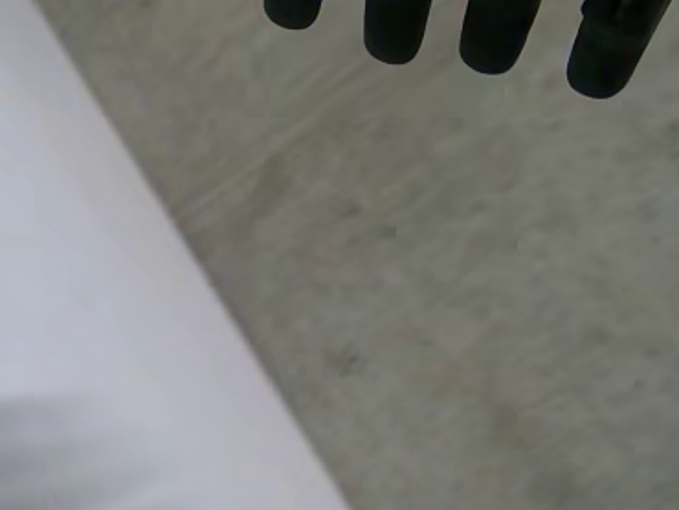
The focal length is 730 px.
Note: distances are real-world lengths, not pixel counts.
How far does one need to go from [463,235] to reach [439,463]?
0.654 ft

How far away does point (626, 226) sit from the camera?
2.035 feet

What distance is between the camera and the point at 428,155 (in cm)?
66.4

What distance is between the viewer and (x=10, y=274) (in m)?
0.371

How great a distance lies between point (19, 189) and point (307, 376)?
31.9cm

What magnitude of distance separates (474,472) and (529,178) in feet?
0.837

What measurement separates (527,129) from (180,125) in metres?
0.327

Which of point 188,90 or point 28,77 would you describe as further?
point 188,90

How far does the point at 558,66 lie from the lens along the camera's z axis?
25.55 inches

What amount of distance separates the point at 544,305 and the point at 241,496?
0.312 meters

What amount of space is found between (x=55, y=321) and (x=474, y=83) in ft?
1.416

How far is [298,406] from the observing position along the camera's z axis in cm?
66.2

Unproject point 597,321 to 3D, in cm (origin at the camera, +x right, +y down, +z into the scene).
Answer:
(21.1, 5.6, 61.6)

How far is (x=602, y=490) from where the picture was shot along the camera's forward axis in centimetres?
59.8

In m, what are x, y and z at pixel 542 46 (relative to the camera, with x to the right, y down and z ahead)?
(0.171, -0.176, 0.653)

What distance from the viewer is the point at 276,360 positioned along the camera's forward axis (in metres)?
0.672

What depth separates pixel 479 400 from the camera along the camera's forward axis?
24.73 inches

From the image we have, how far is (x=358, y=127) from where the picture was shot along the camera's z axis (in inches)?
26.85

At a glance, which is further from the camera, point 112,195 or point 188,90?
point 188,90

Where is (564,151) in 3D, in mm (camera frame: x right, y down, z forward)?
(187, -86, 639)
